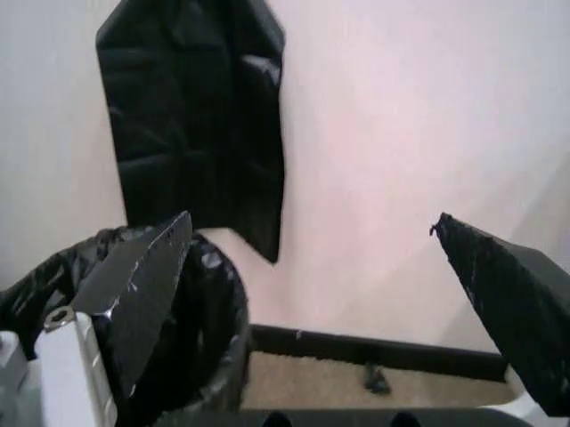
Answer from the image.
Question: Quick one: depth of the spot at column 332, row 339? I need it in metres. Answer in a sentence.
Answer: Looking through the camera, the spot at column 332, row 339 is about 0.582 m away.

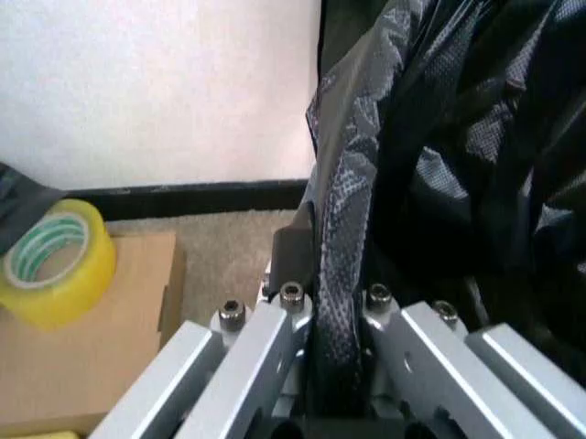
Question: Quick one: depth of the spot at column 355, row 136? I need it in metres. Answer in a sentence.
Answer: Looking through the camera, the spot at column 355, row 136 is about 0.097 m away.

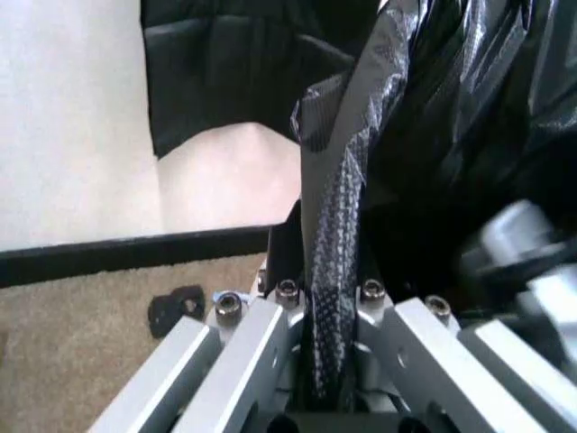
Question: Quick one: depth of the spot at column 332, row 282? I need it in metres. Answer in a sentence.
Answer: Looking through the camera, the spot at column 332, row 282 is about 0.092 m away.

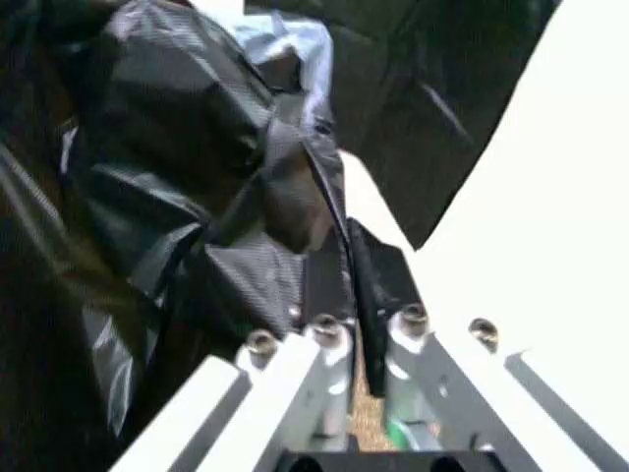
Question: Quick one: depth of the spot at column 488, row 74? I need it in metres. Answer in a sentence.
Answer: Looking through the camera, the spot at column 488, row 74 is about 0.279 m away.

